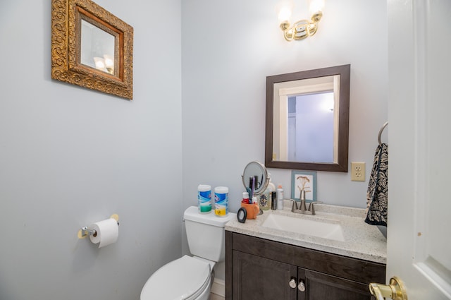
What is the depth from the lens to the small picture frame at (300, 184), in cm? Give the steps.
Opposite edges: (309, 171), (309, 202)
True span across the line of sight ≈ 21.8 cm
Span in pixels = 202 - 171 = 31 px
Focal length ≈ 190 px
Depth = focal length × true span / span in pixels = 190 × 21.8 / 31 = 133.6 cm
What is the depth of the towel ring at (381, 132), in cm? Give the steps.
Opposite edges: (387, 121), (379, 145)
True span across the line of sight ≈ 12.9 cm
Span in pixels = √((387 - 379)² + (145 - 121)²) = 25 px
Depth = focal length × true span / span in pixels = 190 × 12.9 / 25 = 98.0 cm
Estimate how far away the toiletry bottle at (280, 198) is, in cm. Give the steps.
Opposite edges: (280, 184), (280, 209)
True span across the line of sight ≈ 17.9 cm
Span in pixels = 209 - 184 = 25 px
Depth = focal length × true span / span in pixels = 190 × 17.9 / 25 = 136.0 cm
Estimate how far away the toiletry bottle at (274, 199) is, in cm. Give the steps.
Opposite edges: (274, 191), (273, 210)
True span across the line of sight ≈ 13.8 cm
Span in pixels = √((274 - 273)² + (210 - 191)²) = 19 px
Depth = focal length × true span / span in pixels = 190 × 13.8 / 19 = 138.0 cm
